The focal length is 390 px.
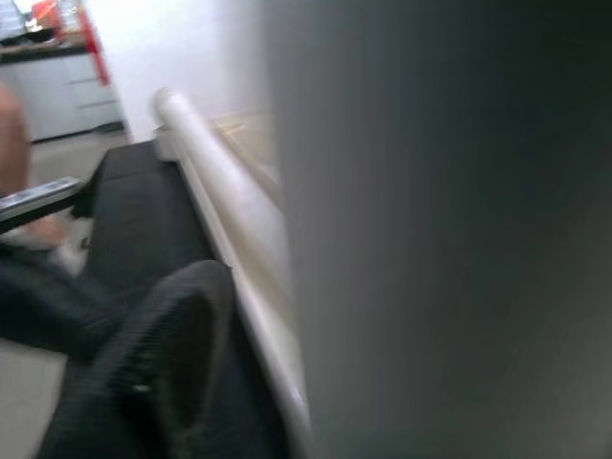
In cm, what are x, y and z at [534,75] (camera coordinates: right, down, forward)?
(4.7, -3.1, 7.7)

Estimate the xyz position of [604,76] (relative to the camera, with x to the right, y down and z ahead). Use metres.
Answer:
(0.057, -0.028, 0.073)

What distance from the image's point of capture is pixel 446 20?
0.082m

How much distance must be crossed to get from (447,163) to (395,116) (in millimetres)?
18

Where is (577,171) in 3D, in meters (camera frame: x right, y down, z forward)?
(0.058, -0.011, 0.081)

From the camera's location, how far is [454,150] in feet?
0.291

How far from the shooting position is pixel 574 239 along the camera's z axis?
0.087 m

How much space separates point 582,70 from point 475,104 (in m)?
0.019

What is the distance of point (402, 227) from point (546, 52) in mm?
50

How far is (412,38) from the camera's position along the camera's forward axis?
0.291ft

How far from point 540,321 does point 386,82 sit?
2.96 inches

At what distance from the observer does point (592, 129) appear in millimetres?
76

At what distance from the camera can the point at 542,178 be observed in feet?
0.274

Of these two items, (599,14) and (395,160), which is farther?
(395,160)

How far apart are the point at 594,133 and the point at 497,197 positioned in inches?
0.85

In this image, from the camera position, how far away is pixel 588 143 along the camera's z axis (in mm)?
78

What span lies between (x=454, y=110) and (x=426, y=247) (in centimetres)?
3.5

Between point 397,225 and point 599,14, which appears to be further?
point 397,225

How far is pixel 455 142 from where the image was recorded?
8.8 centimetres

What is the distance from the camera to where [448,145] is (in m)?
0.089
